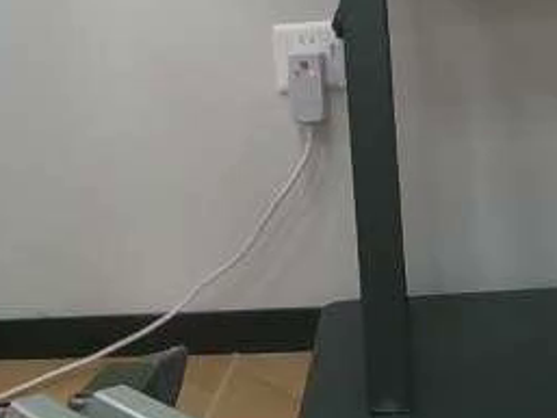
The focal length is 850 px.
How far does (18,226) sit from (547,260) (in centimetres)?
70.5

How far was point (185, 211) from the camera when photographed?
113.8cm

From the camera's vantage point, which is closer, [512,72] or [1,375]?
[512,72]

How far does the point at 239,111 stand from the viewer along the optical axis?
1090 mm

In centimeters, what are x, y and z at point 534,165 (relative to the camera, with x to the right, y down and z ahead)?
(32.1, -5.5, 104.4)

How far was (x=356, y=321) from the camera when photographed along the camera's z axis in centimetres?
100.2

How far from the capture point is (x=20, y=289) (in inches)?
47.64

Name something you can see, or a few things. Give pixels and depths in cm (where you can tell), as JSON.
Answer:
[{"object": "white cable", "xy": [193, 295]}, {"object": "wall socket", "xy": [304, 59], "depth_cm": 102.9}]

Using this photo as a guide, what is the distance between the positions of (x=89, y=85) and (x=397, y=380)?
1.902ft

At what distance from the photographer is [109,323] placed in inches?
46.83

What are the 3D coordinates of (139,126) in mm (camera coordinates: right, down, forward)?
(-178, -108, 1118)

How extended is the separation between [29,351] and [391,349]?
0.631 m

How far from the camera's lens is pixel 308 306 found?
3.748 feet

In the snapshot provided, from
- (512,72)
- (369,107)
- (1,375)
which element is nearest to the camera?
(369,107)

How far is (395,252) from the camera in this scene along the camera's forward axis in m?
0.770

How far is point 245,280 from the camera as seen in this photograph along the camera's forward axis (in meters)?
1.148

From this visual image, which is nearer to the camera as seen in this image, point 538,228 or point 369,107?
point 369,107

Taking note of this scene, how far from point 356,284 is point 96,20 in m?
0.477
